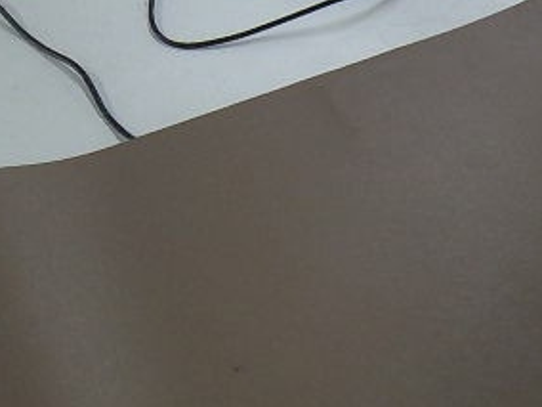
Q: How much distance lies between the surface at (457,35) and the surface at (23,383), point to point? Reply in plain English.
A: In the real scene, the surface at (457,35) and the surface at (23,383) are separated by 9 inches, point to point.
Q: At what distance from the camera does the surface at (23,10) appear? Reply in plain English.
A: From where the picture was taken, the surface at (23,10) is about 24 inches away.
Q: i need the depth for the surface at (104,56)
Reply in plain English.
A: The camera is separated from the surface at (104,56) by 22 inches.
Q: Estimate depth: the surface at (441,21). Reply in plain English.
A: The image puts the surface at (441,21) at a depth of 22 inches.
